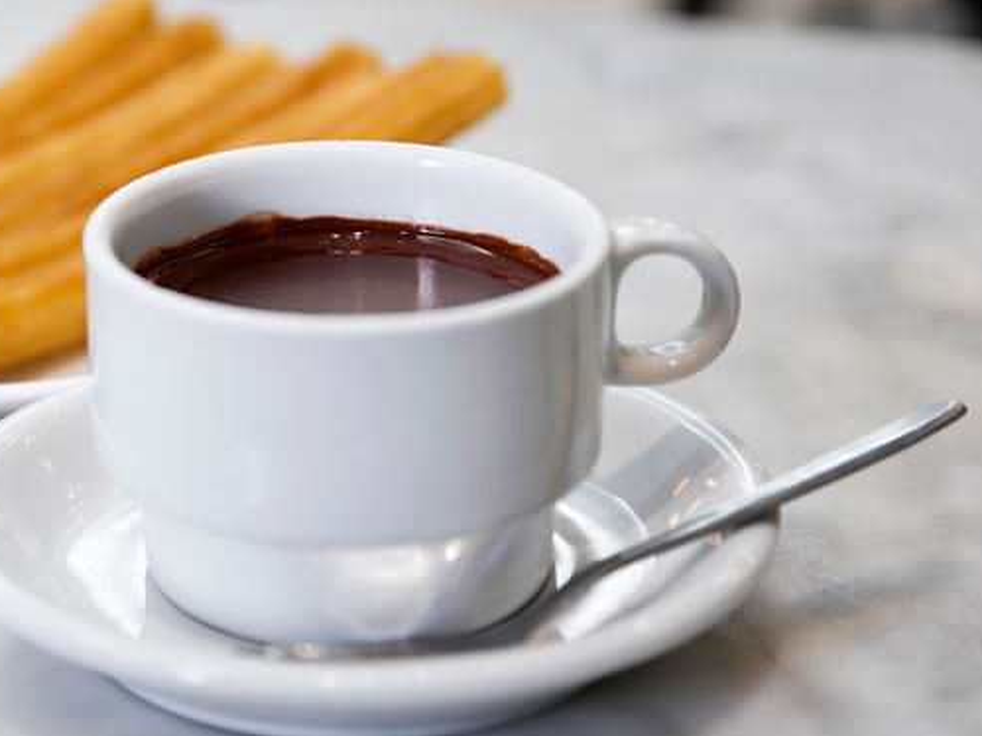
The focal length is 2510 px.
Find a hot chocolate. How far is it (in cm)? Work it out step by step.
Position in the image: (345, 264)
Edge pixels: (136, 264), (557, 268)
Size in pixels = sqrt((557 - 136)^2 + (268 - 264)^2) = 421 px
Physical size ≈ 7.5 cm
Distance from the camera = focal length * physical size / size in pixels = 2510 * 7.5 / 421 = 44.7 cm
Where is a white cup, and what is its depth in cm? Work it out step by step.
Position in the image: (367, 396)
Edge pixels: (101, 455), (733, 313)
Size in pixels = sqrt((733 - 101)^2 + (455 - 313)^2) = 648 px
Physical size ≈ 10.7 cm
Distance from the camera = focal length * physical size / size in pixels = 2510 * 10.7 / 648 = 41.4 cm
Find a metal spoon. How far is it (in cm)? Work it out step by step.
Position in the image: (652, 544)
Edge pixels: (268, 656), (965, 408)
Size in pixels = sqrt((965 - 268)^2 + (656 - 408)^2) = 740 px
Physical size ≈ 12.8 cm
Distance from the camera = focal length * physical size / size in pixels = 2510 * 12.8 / 740 = 43.4 cm
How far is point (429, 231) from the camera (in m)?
0.46
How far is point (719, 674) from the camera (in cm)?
43.7
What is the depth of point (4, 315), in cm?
52.9
